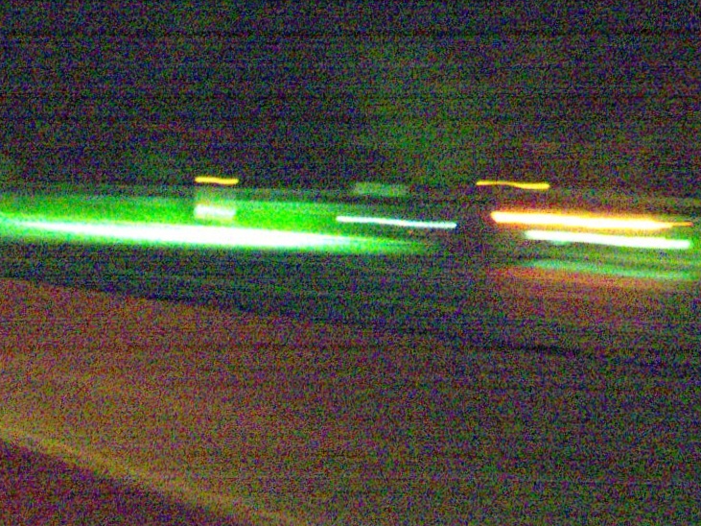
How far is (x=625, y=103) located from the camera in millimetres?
26431

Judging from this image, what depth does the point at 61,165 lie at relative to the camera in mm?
41137

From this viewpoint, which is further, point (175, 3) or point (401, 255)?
point (175, 3)

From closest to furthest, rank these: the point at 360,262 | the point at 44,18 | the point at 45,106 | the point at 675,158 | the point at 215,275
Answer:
the point at 215,275 → the point at 360,262 → the point at 675,158 → the point at 45,106 → the point at 44,18

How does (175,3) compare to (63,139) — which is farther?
(63,139)

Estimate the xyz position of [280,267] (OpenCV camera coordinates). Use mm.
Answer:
(-1100, 53, 14865)

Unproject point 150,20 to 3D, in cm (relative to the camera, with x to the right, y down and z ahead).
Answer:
(-934, -1088, 4301)

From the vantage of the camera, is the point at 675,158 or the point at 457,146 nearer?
the point at 675,158

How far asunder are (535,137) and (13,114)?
1240 inches

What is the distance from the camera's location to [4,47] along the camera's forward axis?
51.6m

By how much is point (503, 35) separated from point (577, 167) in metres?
7.77

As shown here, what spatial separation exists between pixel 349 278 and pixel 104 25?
3810 centimetres

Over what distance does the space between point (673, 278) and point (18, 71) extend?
4746 cm

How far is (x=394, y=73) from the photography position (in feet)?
90.6

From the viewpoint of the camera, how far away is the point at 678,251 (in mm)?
15529

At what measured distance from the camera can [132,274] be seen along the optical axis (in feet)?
43.1

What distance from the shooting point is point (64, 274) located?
13152mm

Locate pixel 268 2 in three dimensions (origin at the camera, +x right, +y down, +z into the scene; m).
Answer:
(-3.61, -11.13, 41.20)

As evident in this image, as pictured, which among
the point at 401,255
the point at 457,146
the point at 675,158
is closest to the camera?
the point at 401,255

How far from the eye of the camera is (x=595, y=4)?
97.4 ft

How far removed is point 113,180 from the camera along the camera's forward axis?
38414 millimetres

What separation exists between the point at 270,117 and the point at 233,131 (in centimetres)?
152

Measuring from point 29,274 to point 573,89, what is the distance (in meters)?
19.3
